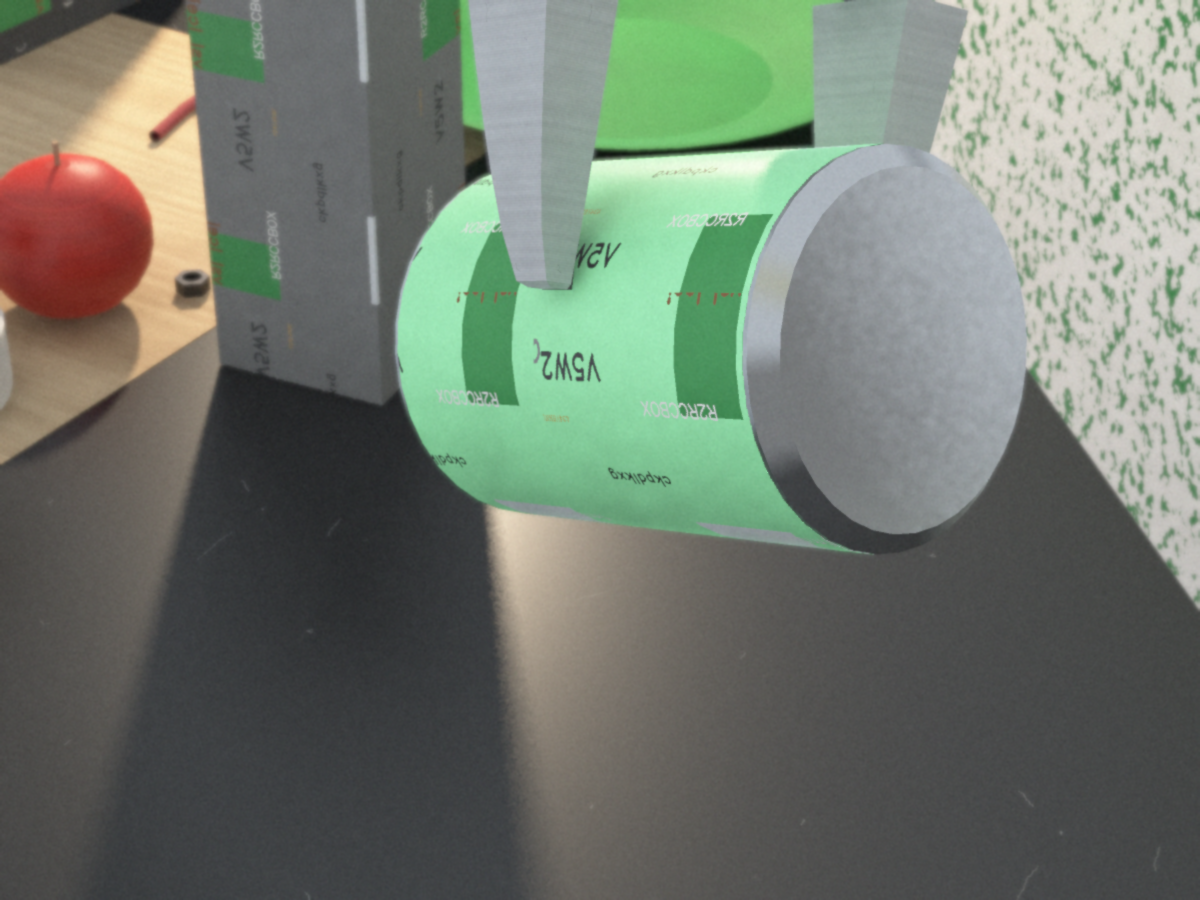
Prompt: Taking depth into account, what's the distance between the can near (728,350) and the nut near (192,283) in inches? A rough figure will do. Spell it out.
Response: twenty-four inches

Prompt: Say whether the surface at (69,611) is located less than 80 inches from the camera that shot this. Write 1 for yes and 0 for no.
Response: 1

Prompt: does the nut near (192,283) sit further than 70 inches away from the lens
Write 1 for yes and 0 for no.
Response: 0

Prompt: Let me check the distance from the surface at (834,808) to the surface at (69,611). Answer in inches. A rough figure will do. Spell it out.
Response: eleven inches

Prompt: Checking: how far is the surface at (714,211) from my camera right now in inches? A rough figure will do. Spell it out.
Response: sixteen inches

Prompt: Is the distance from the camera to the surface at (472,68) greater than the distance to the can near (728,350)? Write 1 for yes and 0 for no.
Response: 1

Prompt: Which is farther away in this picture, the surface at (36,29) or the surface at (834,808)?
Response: the surface at (36,29)

